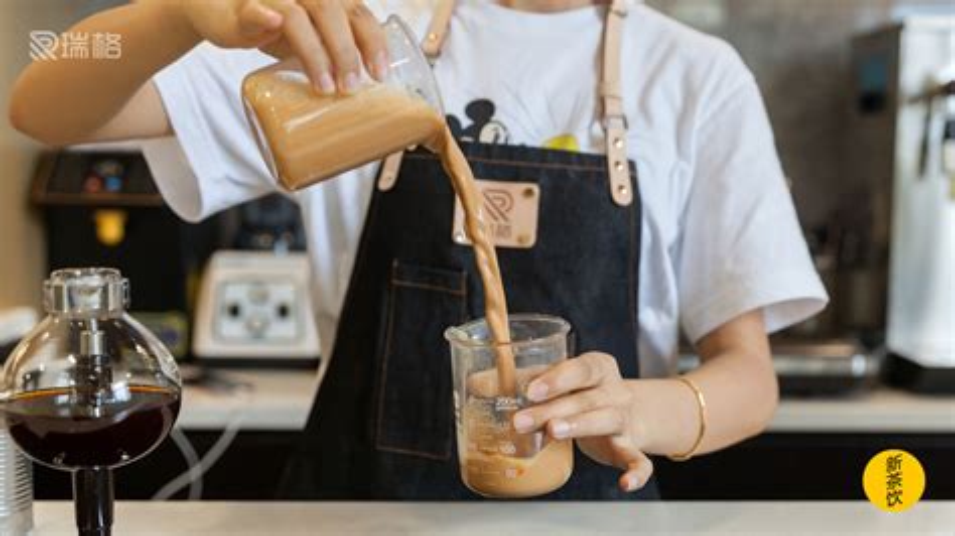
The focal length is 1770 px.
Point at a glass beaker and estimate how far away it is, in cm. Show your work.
Position in the image: (341, 119)
Opposite edges: (256, 138), (436, 89)
Size in the image = √((436 − 256)² + (138 − 89)²) = 187 px
Physical size ≈ 11.4 cm
Distance = focal length × physical size ÷ size in the image = 1770 × 11.4 ÷ 187 = 107.9 cm
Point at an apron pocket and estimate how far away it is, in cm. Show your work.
Position in the image: (418, 361)
Opposite edges: (412, 454), (426, 269)
Size in the image = √((426 − 412)² + (454 − 269)²) = 186 px
Physical size ≈ 14.8 cm
Distance = focal length × physical size ÷ size in the image = 1770 × 14.8 ÷ 186 = 140.8 cm
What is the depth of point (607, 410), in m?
1.14
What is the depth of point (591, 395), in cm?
113.1
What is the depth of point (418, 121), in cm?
110.0
